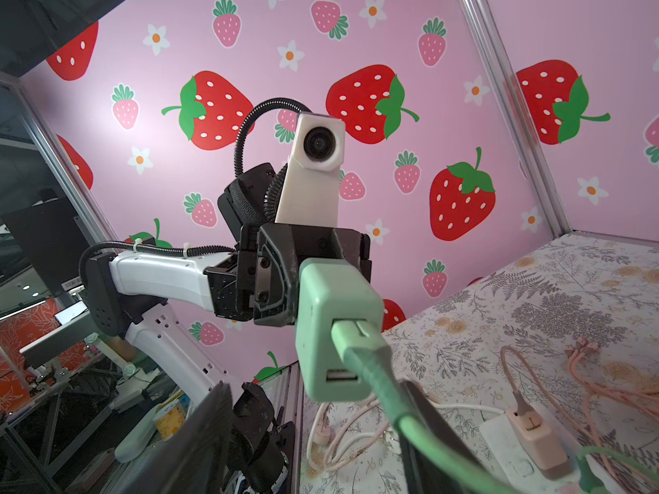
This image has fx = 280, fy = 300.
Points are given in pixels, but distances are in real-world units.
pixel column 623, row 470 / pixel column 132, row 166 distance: 0.950 m
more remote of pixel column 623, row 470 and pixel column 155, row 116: Pixel column 155, row 116
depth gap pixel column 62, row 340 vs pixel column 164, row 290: 0.408 m
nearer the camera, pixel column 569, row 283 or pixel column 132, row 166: Pixel column 569, row 283
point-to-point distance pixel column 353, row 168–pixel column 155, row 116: 0.500 m
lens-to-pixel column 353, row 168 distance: 0.696 m
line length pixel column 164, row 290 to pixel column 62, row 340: 0.717 m
